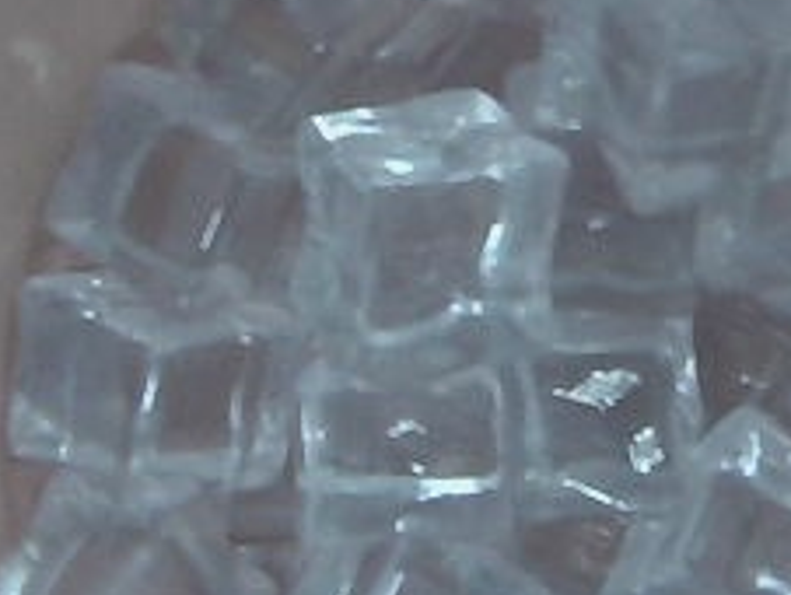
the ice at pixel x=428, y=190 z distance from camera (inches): 6.9
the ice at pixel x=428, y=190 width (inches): 1.0
